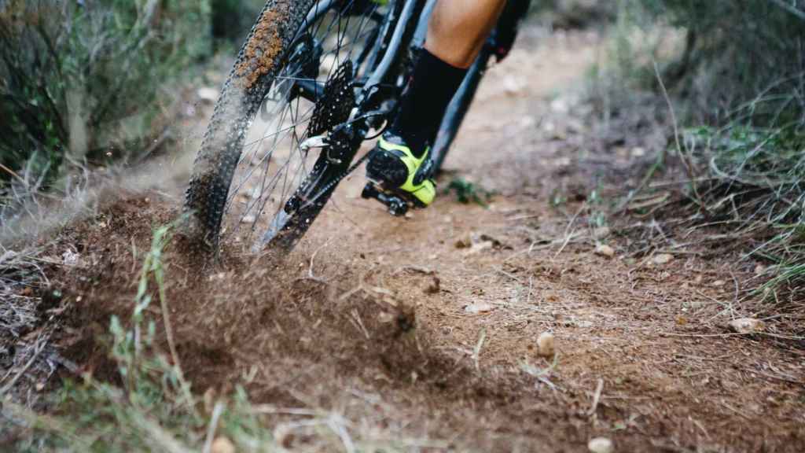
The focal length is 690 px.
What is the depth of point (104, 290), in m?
0.972
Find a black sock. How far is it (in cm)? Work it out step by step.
Location: (426, 101)
Opposite edges: (408, 145), (442, 61)
Span in the image = sqrt((442 - 408)**2 + (145 - 61)**2) = 91 px
Physical span ~ 15.8 cm
Depth = focal length * physical span / span in the image = 690 * 15.8 / 91 = 119.8 cm
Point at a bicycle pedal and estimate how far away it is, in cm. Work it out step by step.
Location: (387, 198)
Opposite edges: (364, 187), (409, 208)
Span in the image = sqrt((409 - 364)**2 + (208 - 187)**2) = 50 px
Physical span ~ 9.3 cm
Depth = focal length * physical span / span in the image = 690 * 9.3 / 50 = 128.3 cm
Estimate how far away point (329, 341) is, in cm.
97.4
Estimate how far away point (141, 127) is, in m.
1.655
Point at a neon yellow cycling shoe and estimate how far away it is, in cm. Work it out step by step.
Location: (402, 170)
Opposite edges: (375, 148), (435, 197)
Span in the image = sqrt((435 - 375)**2 + (197 - 148)**2) = 77 px
Physical span ~ 13.7 cm
Depth = focal length * physical span / span in the image = 690 * 13.7 / 77 = 122.8 cm
